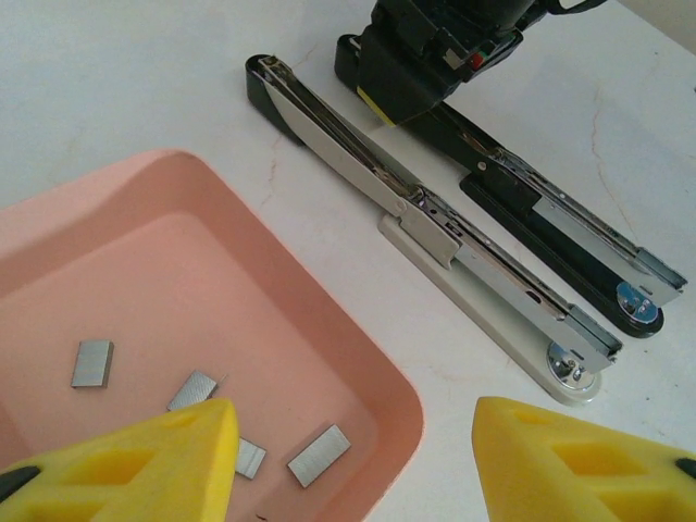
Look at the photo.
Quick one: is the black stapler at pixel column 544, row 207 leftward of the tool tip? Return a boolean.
False
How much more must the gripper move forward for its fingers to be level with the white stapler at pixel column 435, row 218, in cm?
15.6
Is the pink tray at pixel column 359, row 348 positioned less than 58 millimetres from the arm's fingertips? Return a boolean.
False
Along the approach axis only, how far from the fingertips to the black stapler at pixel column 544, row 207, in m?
0.186
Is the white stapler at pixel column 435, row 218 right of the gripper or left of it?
right
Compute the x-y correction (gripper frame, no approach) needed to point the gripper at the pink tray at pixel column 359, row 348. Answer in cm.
0.2 to the right, 4.2 down
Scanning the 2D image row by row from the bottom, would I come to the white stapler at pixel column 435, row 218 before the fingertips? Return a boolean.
False
